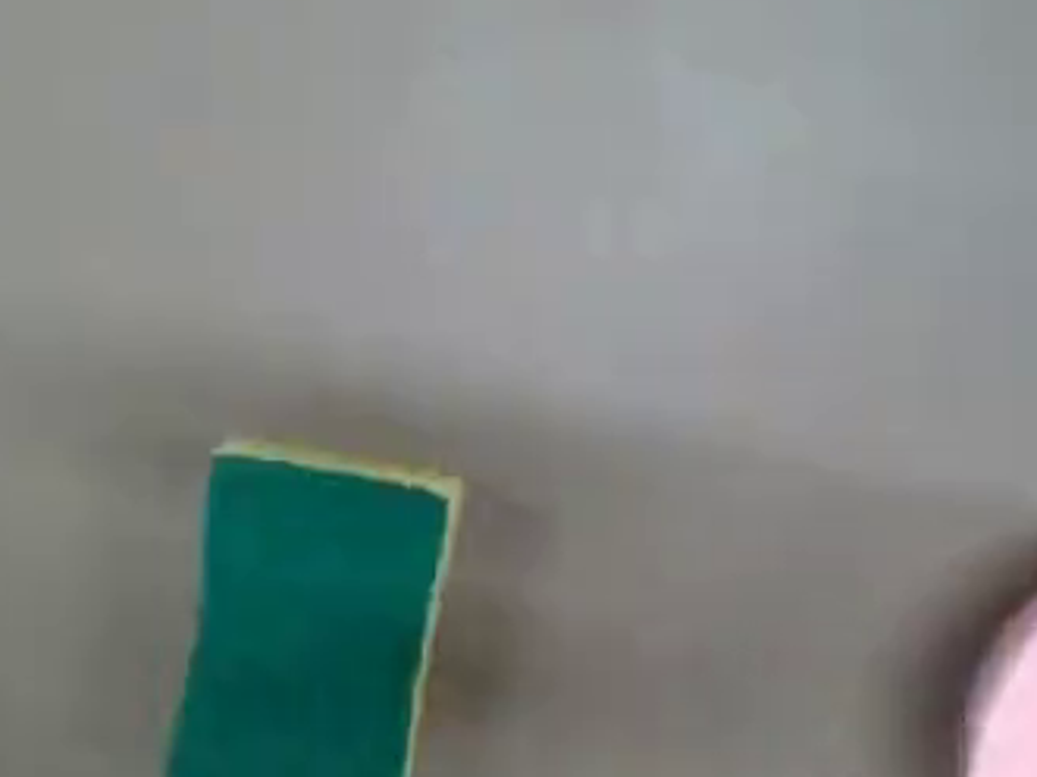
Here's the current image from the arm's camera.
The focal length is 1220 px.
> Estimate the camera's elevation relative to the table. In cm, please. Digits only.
35.7
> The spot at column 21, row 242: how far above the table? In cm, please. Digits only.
0.0
